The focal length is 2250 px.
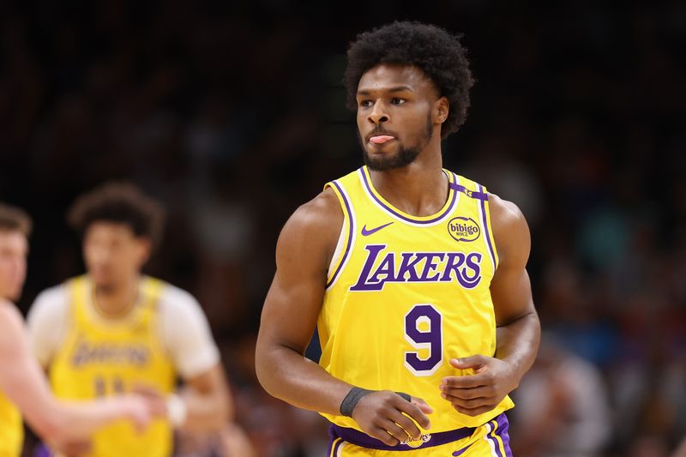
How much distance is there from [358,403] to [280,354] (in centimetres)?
66

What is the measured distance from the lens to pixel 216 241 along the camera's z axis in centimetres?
2111

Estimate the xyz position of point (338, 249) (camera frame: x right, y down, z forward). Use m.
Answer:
(-0.02, 0.08, 8.11)

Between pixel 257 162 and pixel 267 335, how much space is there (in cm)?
1325

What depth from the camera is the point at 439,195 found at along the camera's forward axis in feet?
28.5

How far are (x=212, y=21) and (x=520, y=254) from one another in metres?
13.8

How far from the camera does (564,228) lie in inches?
862

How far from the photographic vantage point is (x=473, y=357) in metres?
7.90

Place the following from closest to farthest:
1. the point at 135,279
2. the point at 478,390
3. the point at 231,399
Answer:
the point at 478,390 < the point at 135,279 < the point at 231,399

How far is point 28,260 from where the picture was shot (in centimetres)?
1980

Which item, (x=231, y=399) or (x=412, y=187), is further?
(x=231, y=399)

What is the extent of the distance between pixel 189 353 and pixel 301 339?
5.93 meters

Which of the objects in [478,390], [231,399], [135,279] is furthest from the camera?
[231,399]

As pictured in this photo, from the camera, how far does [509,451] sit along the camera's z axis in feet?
28.8

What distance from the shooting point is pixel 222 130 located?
2144 cm

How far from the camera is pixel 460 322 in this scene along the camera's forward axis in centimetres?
828

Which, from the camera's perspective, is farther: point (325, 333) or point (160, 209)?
point (160, 209)

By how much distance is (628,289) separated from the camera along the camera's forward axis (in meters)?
21.4

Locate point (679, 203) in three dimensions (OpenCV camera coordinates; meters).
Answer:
(3.32, -0.25, 22.22)

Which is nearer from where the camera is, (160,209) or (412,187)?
(412,187)

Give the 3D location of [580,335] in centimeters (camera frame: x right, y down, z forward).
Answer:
(212, 96, 2019)

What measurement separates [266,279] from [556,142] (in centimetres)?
341

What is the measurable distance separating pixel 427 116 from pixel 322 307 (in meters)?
0.81
